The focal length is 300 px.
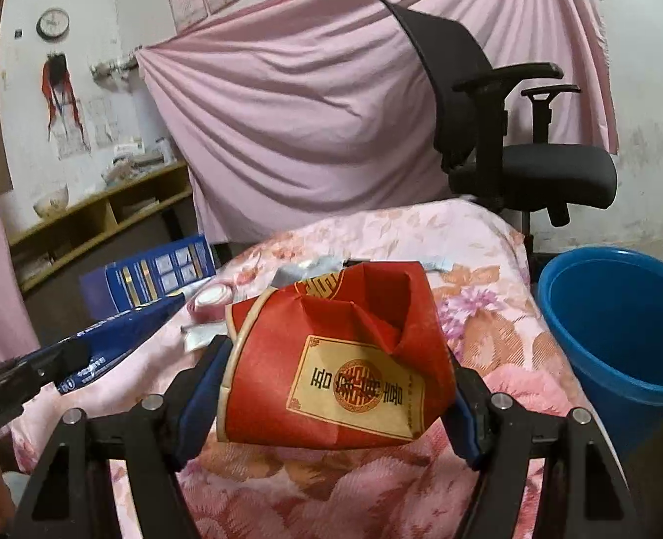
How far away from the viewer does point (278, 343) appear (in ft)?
0.31

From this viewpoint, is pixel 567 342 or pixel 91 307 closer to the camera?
pixel 567 342

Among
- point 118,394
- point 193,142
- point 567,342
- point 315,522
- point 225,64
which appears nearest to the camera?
point 315,522

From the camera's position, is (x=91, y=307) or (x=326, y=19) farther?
(x=326, y=19)

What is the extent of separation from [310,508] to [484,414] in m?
0.10

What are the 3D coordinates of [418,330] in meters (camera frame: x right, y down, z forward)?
(0.025, 0.018, 0.085)

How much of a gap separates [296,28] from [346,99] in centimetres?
35.5

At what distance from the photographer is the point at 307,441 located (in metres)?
0.08

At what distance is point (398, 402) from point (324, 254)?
0.30 m

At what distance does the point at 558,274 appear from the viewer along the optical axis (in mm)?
292

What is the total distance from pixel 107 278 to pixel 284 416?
0.34 metres

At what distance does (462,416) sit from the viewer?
7.4 cm

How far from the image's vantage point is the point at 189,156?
1139 millimetres

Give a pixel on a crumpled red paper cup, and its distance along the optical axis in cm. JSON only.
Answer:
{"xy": [334, 374], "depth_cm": 8.9}

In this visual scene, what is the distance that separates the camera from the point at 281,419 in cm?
8.1

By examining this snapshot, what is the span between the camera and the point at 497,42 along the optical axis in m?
0.72

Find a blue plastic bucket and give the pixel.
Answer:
(635,324)

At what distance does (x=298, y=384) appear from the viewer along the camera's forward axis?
0.285 feet

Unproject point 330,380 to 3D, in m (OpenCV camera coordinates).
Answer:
(0.000, 0.034, 0.088)
